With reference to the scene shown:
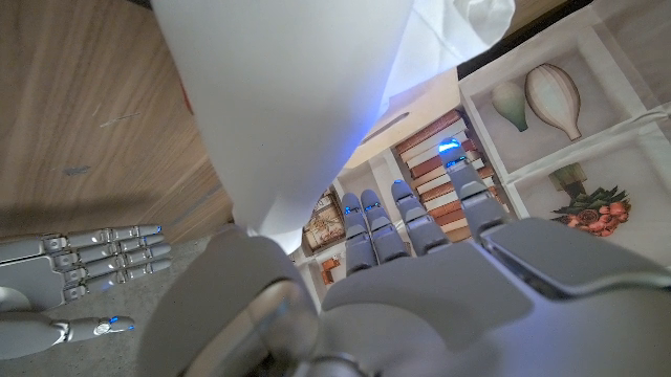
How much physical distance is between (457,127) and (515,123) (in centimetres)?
8.9

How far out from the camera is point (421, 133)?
1.550ft

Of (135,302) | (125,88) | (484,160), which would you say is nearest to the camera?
(125,88)

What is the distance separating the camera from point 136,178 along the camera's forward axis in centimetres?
33.8

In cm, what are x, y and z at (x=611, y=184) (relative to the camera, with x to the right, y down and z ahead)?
(42.2, -2.1, 35.6)

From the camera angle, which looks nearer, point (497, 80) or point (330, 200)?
point (497, 80)

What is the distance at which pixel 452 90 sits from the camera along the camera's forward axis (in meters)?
0.215

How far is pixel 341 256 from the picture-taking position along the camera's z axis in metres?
0.610

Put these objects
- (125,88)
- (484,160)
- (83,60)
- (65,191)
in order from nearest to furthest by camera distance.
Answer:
1. (83,60)
2. (125,88)
3. (65,191)
4. (484,160)

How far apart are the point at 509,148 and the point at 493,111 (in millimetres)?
66

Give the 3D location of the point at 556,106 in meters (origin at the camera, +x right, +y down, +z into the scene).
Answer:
(0.361, -0.142, 0.382)

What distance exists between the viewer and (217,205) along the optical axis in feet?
1.963

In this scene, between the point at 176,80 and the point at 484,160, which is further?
the point at 484,160

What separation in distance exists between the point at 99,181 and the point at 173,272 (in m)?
0.555

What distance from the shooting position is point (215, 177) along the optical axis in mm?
444

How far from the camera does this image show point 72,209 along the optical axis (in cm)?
34.3

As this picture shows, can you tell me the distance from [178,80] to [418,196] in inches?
16.97

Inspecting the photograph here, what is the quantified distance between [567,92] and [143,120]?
598 millimetres

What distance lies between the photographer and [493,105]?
413 millimetres

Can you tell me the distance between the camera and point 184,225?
2.066 ft

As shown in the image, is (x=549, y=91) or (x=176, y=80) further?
(x=549, y=91)

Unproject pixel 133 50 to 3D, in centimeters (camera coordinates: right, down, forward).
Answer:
(-15.7, -10.6, 17.9)

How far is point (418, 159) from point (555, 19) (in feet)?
0.975
